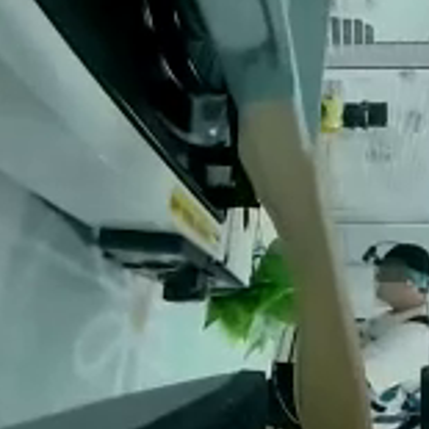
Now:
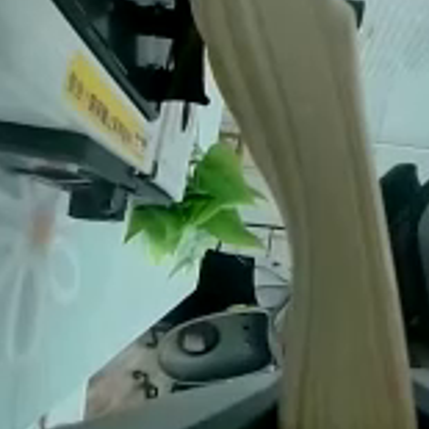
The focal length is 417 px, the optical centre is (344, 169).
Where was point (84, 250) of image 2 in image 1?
[172, 329]
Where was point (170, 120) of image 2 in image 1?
[234, 221]
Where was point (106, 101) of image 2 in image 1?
[192, 210]
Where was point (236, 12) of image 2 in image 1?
[262, 165]
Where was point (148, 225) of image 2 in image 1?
[223, 313]
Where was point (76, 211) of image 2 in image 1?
[168, 295]
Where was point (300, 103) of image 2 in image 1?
[297, 209]
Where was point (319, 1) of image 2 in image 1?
[304, 153]
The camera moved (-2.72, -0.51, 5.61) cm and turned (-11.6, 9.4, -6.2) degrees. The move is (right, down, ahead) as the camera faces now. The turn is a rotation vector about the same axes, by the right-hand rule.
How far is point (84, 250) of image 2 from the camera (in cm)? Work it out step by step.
Match in image 1: (172, 329)
Lens distortion: too large to triangulate
Depth ≈ 27.1 cm
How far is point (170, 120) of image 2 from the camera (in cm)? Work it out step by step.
Match in image 1: (234, 221)
Lens distortion: too large to triangulate
Depth ≈ 19.8 cm
